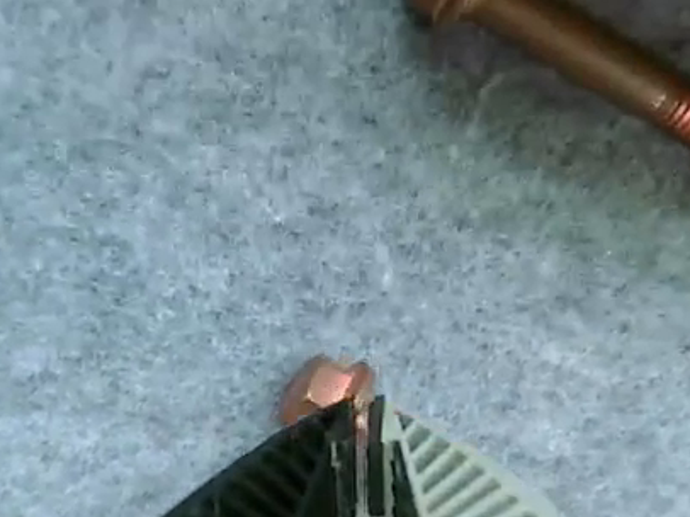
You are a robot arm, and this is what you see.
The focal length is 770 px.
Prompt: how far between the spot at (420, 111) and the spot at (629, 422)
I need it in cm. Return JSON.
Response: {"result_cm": 6.5}

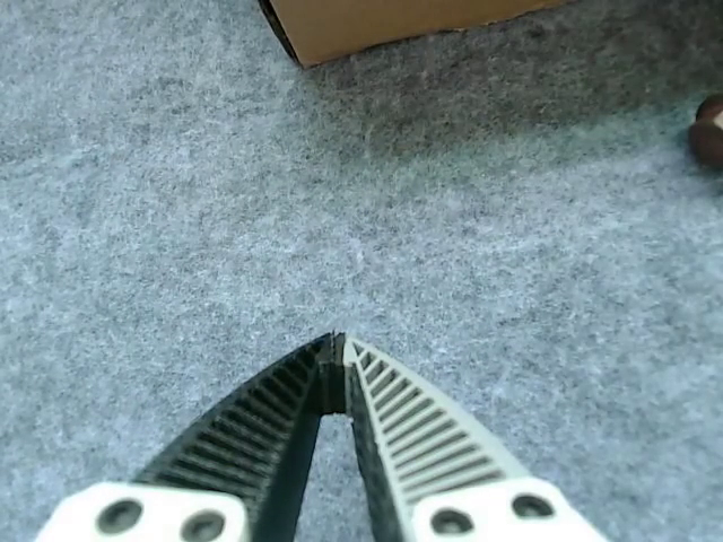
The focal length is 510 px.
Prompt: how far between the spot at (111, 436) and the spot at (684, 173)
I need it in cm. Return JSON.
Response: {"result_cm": 16.6}

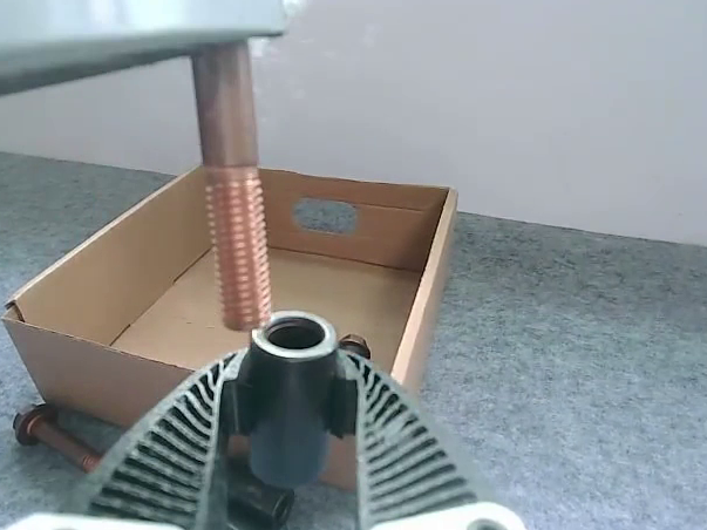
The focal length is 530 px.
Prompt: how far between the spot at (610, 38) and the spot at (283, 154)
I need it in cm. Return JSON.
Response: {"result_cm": 26.8}

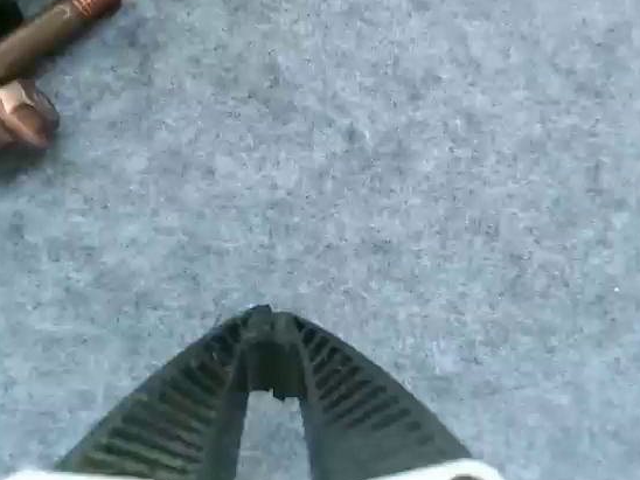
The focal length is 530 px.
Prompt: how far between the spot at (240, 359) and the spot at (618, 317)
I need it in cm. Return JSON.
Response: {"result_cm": 9.5}

